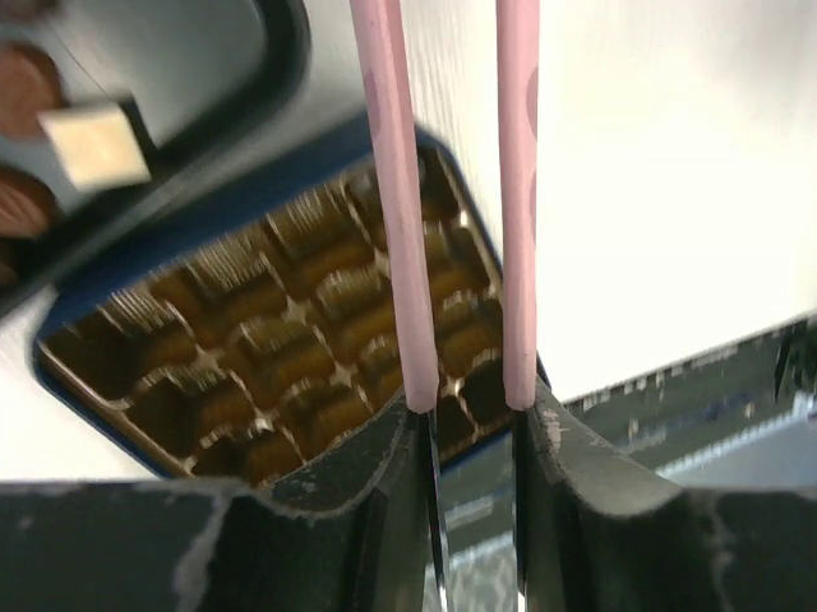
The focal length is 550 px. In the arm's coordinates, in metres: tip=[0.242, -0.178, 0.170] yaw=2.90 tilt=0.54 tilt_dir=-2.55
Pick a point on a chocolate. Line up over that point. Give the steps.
Chocolate: pixel (21, 92)
Spot straight below the gripper: (377, 233)
Gap right in the picture ≈ -0.119 m
Gap up in the picture ≈ 0.063 m
Picture right, in the arm's axes = (cos(yaw), sin(yaw)) = (cos(2.90), sin(2.90)) = (-0.971, 0.239)
Picture up, in the arm's axes = (-sin(yaw), cos(yaw)) = (-0.239, -0.971)
Move = gap right × picture right + gap up × picture up = -0.119 × (-0.971, 0.239) + 0.063 × (-0.239, -0.971) = (0.100, -0.090) m
Target = tip + move = (0.242, -0.178) + (0.100, -0.090) = (0.342, -0.268) m
Distance to move = √(0.100² + (-0.090)²) = 0.135 m
Lined up to begin with (within 0.02 m)? 0.135 ≥ 0.02, so no
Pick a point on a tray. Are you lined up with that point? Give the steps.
Tray: pixel (204, 58)
Spot straight below the gripper: (377, 233)
Gap right in the picture ≈ -0.057 m
Gap up in the picture ≈ 0.071 m
Picture right, in the arm's axes = (cos(yaw), sin(yaw)) = (cos(2.90), sin(2.90)) = (-0.971, 0.239)
Picture up, in the arm's axes = (-sin(yaw), cos(yaw)) = (-0.239, -0.971)
Move = gap right × picture right + gap up × picture up = -0.057 × (-0.971, 0.239) + 0.071 × (-0.239, -0.971) = (0.038, -0.083) m
Target = tip + move = (0.242, -0.178) + (0.038, -0.083) = (0.280, -0.261) m
Distance to move = √(0.038² + (-0.083)²) = 0.091 m
Lined up (within 0.02 m)? 0.091 ≥ 0.02, so no
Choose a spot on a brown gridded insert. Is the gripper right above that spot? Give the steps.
Brown gridded insert: pixel (231, 360)
Spot straight below the gripper: (377, 233)
Gap right in the picture ≈ -0.071 m
Gap up in the picture ≈ -0.053 m
Picture right, in the arm's axes = (cos(yaw), sin(yaw)) = (cos(2.90), sin(2.90)) = (-0.971, 0.239)
Picture up, in the arm's axes = (-sin(yaw), cos(yaw)) = (-0.239, -0.971)
Move = gap right × picture right + gap up × picture up = -0.071 × (-0.971, 0.239) + (-0.053) × (-0.239, -0.971) = (0.082, 0.034) m
Target = tip + move = (0.242, -0.178) + (0.082, 0.034) = (0.324, -0.144) m
Distance to move = √(0.082² + 0.034²) = 0.089 m
Lined up (within 0.02 m)? 0.089 ≥ 0.02, so no
